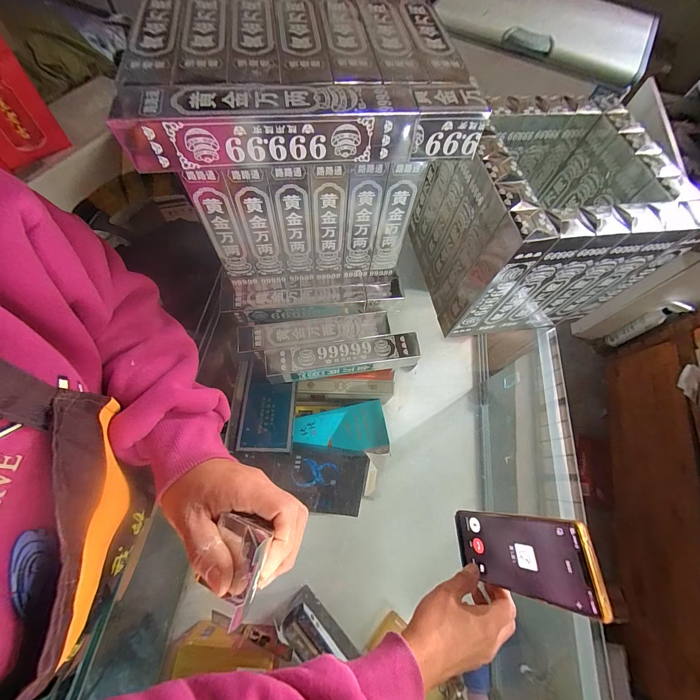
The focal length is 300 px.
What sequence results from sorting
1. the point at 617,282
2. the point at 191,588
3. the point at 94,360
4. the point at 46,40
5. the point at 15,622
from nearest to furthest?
the point at 15,622
the point at 94,360
the point at 617,282
the point at 191,588
the point at 46,40

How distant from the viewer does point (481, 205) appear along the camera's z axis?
357 millimetres

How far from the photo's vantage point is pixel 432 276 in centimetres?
51.0

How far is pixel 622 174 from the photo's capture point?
387mm

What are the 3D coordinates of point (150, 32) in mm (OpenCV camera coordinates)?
(-176, -279, 263)

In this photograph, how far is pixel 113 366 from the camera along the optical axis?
276 mm

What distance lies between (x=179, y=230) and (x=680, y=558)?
6.064 ft

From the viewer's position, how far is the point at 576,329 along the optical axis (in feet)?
4.417

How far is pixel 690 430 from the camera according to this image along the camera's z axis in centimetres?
93.1

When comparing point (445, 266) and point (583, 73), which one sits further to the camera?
point (583, 73)

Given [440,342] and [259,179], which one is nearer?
[259,179]

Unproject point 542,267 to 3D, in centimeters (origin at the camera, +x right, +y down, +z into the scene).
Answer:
(22.4, -9.6, 35.0)

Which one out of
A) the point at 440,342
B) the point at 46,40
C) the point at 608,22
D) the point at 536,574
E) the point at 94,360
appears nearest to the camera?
the point at 94,360

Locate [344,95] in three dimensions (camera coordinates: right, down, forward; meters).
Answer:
(-0.004, -0.205, 0.241)

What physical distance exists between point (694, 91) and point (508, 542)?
1.632 meters

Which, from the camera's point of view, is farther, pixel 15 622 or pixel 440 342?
pixel 440 342

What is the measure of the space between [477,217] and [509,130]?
0.150m

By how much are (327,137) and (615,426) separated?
1.429 m

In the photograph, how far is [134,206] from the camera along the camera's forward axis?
974 millimetres

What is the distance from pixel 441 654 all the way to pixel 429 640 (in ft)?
0.049

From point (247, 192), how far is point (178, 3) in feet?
0.576

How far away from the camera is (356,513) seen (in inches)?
23.47

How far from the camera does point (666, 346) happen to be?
3.514ft
